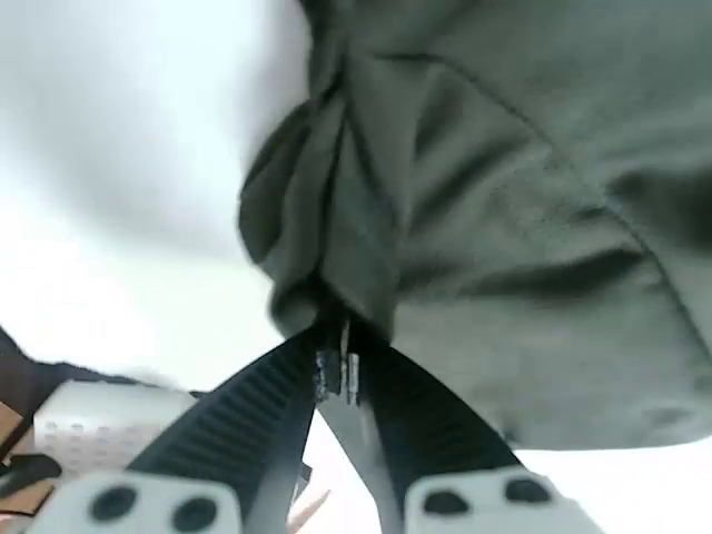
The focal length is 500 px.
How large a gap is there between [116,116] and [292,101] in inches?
1.72

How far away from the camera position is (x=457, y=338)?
0.14 m

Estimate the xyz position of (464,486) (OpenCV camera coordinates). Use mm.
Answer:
(14, 33, 75)

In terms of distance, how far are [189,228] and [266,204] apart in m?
0.03

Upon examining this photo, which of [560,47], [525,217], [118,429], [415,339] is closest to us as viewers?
[560,47]

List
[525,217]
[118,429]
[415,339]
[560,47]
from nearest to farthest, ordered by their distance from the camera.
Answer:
[560,47]
[525,217]
[415,339]
[118,429]

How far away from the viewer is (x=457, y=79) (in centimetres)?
10.4

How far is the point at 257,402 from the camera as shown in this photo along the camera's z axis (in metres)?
0.10

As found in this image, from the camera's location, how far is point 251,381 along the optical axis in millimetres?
107

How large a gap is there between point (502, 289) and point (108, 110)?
0.344ft

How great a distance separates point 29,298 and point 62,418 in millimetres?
44

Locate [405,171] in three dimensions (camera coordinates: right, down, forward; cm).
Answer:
(0.9, -2.2, 11.5)

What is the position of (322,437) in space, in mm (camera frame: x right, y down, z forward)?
(-16, 60, 178)

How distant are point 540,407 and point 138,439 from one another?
0.13 m

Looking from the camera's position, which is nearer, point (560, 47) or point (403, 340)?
point (560, 47)

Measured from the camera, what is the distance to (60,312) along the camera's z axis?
16.1 cm

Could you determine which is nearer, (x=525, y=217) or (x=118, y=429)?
(x=525, y=217)

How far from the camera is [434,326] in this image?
137mm

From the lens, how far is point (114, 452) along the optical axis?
0.584ft

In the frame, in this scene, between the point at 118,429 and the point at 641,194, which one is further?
the point at 118,429

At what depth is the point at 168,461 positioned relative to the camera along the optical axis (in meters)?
0.08

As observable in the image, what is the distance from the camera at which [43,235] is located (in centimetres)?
14.4

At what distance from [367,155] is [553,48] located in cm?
4.3
